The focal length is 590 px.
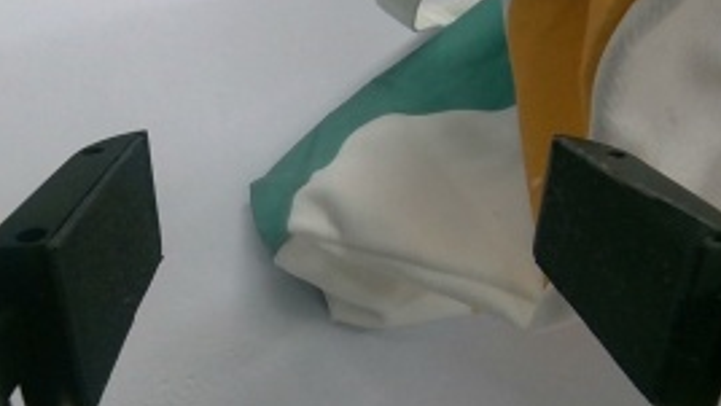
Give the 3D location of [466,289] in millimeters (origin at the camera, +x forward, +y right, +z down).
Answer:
(161, 28, 23)

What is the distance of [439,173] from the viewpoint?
0.198 m

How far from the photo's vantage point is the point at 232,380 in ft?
0.675

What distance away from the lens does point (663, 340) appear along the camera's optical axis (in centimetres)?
8.2

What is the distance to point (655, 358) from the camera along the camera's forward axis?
0.084 metres

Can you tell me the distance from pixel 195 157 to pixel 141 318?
0.270ft

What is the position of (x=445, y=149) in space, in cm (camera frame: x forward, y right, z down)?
(20.8, 2.9, -1.9)

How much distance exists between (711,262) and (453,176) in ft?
0.397

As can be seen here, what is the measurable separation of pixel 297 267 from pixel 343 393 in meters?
0.048

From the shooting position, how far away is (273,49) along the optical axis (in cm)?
32.0

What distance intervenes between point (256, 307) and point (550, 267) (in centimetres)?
14.0

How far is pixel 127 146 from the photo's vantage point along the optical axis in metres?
0.094

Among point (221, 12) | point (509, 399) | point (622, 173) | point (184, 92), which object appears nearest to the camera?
point (622, 173)

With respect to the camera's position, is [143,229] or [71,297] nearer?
[71,297]

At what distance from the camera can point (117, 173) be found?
0.088 m

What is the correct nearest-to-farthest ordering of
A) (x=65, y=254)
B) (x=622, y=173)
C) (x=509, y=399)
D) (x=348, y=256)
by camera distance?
(x=65, y=254), (x=622, y=173), (x=348, y=256), (x=509, y=399)

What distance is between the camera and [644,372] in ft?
0.282

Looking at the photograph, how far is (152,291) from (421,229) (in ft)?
0.358

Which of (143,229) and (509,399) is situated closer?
(143,229)

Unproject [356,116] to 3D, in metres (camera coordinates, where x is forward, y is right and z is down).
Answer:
(0.244, -0.002, -0.036)

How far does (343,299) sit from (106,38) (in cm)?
19.6

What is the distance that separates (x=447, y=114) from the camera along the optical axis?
0.234 meters

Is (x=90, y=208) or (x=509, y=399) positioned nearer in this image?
(x=90, y=208)
